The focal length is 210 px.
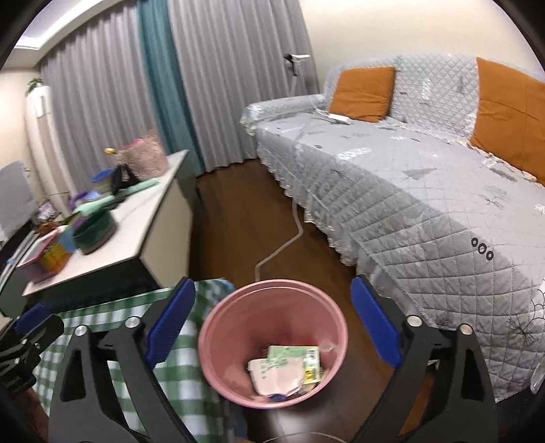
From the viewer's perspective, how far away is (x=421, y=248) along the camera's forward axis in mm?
323

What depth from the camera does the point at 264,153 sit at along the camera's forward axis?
4.693 ft

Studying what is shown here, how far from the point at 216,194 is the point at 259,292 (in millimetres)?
1306

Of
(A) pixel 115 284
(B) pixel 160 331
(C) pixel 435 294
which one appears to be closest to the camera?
(B) pixel 160 331

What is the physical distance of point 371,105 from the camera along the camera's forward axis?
942 millimetres

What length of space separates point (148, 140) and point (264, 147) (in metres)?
0.813

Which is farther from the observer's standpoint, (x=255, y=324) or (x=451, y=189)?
(x=255, y=324)

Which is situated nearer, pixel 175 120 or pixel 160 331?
pixel 160 331

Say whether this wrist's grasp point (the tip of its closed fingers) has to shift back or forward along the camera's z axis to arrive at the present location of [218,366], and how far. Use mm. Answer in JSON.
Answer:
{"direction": "forward", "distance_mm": 174}

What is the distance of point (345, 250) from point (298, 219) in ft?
1.522

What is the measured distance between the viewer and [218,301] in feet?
1.413

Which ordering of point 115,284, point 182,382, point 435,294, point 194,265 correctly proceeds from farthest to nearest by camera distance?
point 194,265, point 115,284, point 435,294, point 182,382

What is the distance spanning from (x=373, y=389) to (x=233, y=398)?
390 millimetres

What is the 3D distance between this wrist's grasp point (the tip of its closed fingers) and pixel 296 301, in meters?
0.304

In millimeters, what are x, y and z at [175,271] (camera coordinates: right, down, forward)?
(-268, 131, 524)

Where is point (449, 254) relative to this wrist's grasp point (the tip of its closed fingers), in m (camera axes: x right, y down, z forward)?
(0.295, 0.016, 0.124)

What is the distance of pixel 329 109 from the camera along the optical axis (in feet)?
4.152

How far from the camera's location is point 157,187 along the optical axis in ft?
2.187

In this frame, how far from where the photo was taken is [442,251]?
0.270 metres

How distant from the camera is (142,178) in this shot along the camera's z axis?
0.763 meters

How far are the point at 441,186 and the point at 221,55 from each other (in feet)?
7.091

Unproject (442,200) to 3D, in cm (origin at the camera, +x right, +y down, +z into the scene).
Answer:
(30.8, -4.2, 28.3)

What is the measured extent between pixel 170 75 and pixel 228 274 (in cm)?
188.7

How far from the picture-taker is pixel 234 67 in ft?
5.329

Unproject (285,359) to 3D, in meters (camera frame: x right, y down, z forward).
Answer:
(0.028, 0.293, 0.382)

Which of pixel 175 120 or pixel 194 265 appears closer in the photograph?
pixel 194 265

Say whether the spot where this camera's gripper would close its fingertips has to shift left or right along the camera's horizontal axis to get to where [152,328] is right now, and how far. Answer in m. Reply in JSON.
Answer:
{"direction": "left", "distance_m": 0.051}
